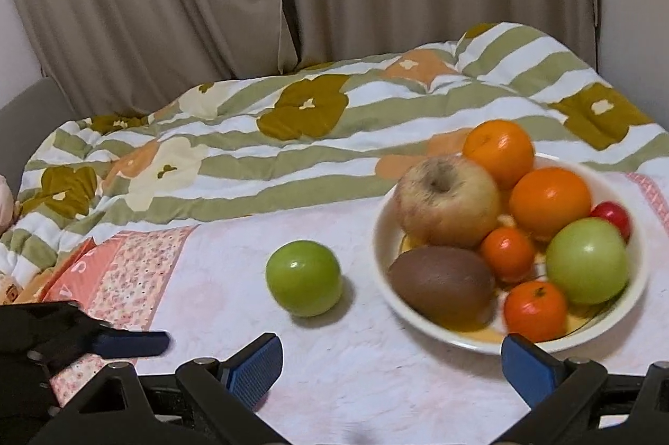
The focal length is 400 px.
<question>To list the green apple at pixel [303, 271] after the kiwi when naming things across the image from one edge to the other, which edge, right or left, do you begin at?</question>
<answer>right</answer>
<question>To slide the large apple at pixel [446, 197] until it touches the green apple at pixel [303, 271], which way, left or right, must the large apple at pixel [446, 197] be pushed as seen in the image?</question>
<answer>left</answer>
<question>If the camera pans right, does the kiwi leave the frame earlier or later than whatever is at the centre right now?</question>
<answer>later</answer>
